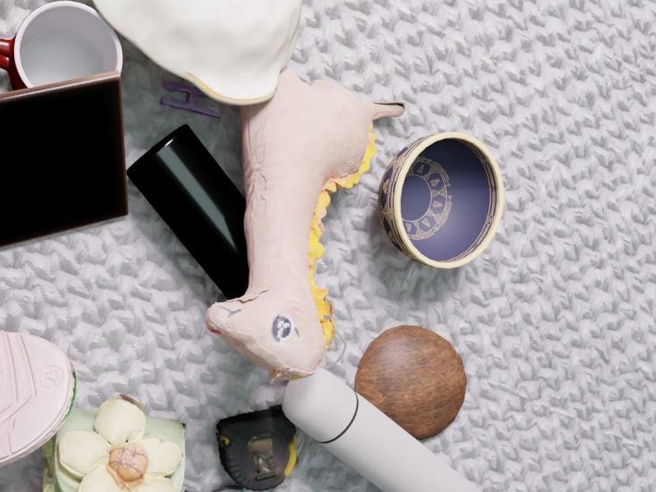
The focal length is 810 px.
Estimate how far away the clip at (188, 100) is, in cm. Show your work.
Edges: (160, 101), (220, 115)
Real size across the line of sight ≈ 4.9 cm
Size in the image = √((220 − 160)² + (115 − 101)²) = 62 px
Depth = focal length × real size / size in the image = 810 × 4.9 / 62 = 64.0 cm
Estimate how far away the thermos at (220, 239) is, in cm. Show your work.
Edges: (127, 169), (332, 339)
Real size across the line of sight ≈ 21.3 cm
Size in the image = √((332 − 127)² + (339 − 169)²) = 266 px
Depth = focal length × real size / size in the image = 810 × 21.3 / 266 = 64.9 cm
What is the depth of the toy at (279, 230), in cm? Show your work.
Edges: (331, 81), (243, 354)
Real size across the line of sight ≈ 21.9 cm
Size in the image = √((331 − 243)² + (354 − 81)²) = 287 px
Depth = focal length × real size / size in the image = 810 × 21.9 / 287 = 61.8 cm
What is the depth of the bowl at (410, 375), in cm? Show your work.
Edges: (370, 343), (458, 412)
Real size across the line of sight ≈ 10.0 cm
Size in the image = √((458 − 370)² + (412 − 343)²) = 112 px
Depth = focal length × real size / size in the image = 810 × 10.0 / 112 = 72.3 cm
